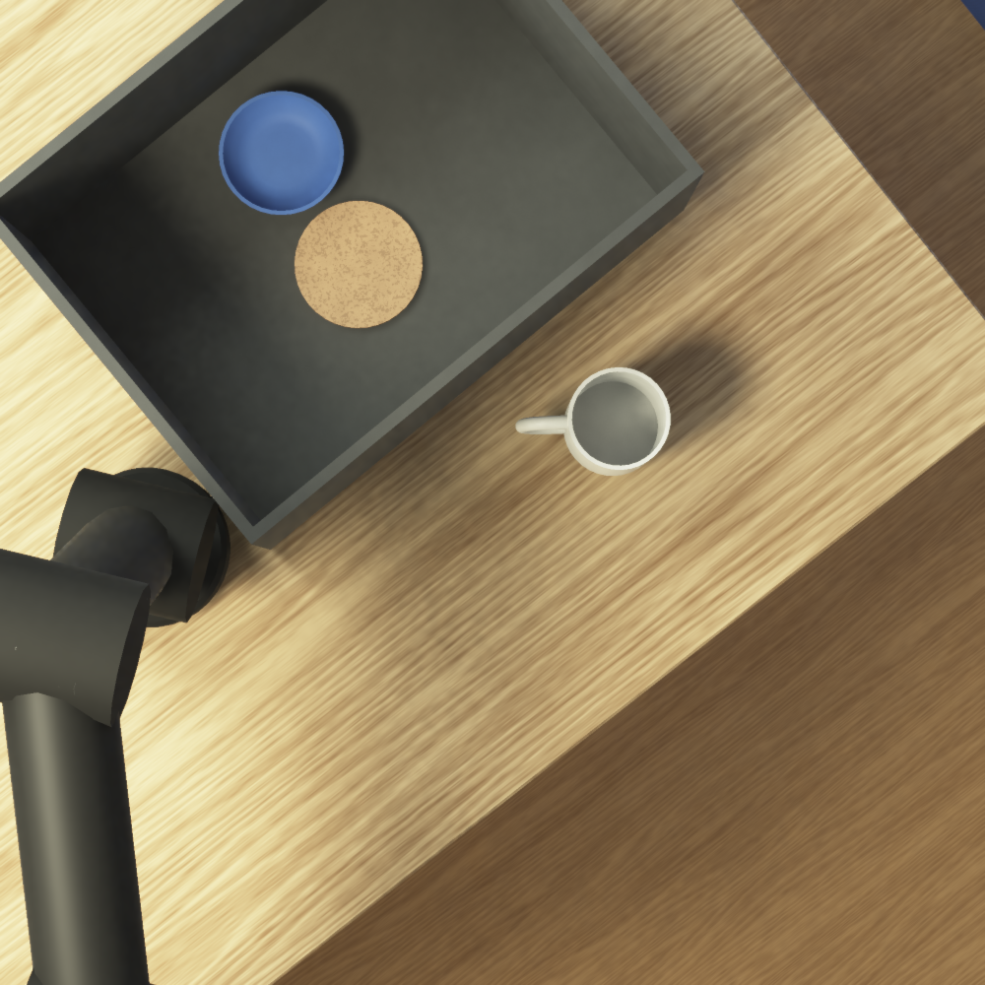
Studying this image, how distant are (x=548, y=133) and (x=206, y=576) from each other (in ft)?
1.370

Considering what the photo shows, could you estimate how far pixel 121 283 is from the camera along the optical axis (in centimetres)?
191.5

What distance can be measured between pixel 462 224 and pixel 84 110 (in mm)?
296

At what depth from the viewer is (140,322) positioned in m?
1.914

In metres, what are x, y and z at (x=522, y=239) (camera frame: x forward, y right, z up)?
(1.920, 0.022, 0.189)

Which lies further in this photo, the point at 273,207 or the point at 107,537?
the point at 273,207

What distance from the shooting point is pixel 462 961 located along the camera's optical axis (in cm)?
255.4

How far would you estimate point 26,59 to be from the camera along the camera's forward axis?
6.316ft

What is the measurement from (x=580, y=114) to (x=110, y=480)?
0.450 m

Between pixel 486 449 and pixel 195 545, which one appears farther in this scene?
pixel 486 449

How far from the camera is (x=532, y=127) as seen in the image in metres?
1.924

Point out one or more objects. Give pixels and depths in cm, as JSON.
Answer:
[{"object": "bowl", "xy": [281, 153], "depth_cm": 191.7}, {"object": "coaster", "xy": [358, 264], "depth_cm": 191.4}]

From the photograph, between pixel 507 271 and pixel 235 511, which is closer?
pixel 235 511

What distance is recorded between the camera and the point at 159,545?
68.37 inches

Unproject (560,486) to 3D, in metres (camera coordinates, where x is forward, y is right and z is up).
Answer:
(1.915, 0.051, 0.005)

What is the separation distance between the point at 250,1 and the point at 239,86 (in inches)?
6.10

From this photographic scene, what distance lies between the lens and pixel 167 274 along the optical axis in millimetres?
1916

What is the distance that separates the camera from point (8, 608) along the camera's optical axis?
4.928 feet
